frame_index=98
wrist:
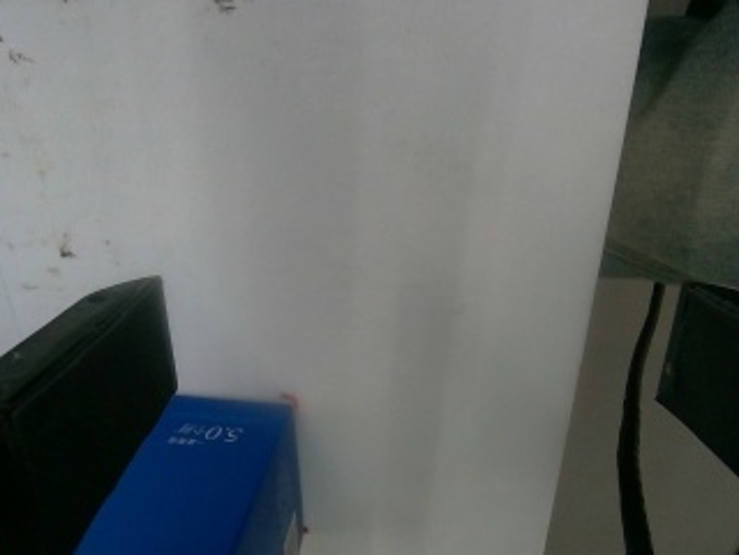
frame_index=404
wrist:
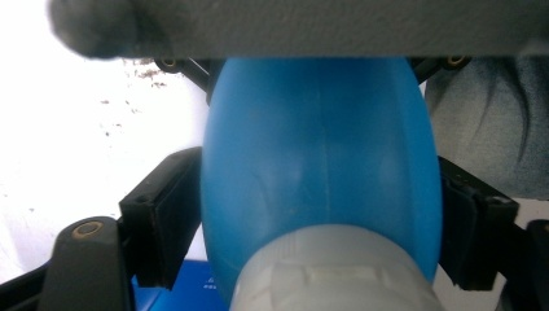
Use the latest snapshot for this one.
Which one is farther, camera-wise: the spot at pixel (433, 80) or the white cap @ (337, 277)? The spot at pixel (433, 80).
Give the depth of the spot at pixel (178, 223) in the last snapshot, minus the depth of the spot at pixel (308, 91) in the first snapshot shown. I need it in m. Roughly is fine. -0.13 meters.
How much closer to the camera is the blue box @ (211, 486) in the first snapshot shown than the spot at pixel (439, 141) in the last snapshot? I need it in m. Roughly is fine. 0.13 meters.
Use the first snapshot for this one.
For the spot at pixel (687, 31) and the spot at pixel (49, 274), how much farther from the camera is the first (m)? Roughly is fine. 0.05 meters.
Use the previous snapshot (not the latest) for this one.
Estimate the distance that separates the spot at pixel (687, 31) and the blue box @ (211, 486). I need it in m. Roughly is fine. 0.37 meters.
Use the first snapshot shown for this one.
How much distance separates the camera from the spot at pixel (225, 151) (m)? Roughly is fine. 0.22 meters.
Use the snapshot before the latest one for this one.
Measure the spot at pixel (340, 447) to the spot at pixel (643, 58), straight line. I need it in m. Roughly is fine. 0.30 meters.
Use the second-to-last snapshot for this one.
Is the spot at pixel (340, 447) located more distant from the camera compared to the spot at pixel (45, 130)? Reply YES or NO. YES.
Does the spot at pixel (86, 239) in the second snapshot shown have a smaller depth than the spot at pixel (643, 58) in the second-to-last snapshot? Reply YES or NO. YES.
